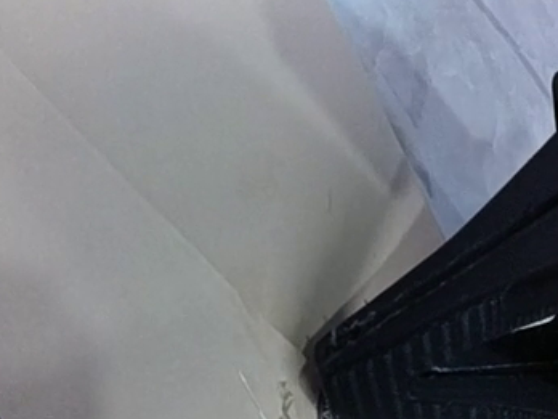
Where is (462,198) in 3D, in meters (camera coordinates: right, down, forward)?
(0.054, -0.003, 0.160)

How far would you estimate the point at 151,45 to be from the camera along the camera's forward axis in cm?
10.3

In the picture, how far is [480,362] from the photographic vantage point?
0.104m

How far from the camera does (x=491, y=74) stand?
19.2cm

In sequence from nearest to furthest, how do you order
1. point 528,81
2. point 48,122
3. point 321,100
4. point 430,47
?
1. point 48,122
2. point 321,100
3. point 430,47
4. point 528,81

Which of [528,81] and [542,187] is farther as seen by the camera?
[528,81]

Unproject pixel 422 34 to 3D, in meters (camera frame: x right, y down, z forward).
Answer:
(0.044, -0.054, 0.167)

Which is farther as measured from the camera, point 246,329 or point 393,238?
point 393,238

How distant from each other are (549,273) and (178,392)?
0.208ft

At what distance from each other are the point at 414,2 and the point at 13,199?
13.7 cm

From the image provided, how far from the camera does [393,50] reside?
0.504 feet

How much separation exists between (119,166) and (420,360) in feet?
0.200

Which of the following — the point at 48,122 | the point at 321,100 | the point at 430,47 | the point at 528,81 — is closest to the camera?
the point at 48,122

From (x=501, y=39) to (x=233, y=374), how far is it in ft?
0.571

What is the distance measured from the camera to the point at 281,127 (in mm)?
119

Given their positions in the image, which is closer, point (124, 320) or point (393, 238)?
point (124, 320)

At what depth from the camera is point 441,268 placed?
0.309ft

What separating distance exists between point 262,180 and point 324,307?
0.096ft

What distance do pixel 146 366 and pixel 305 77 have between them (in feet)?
0.241

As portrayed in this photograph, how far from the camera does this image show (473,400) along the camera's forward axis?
0.320ft

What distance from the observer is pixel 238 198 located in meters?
0.108

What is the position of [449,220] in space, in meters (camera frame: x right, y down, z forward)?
(0.047, 0.003, 0.153)

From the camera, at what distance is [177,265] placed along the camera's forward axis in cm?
9.7
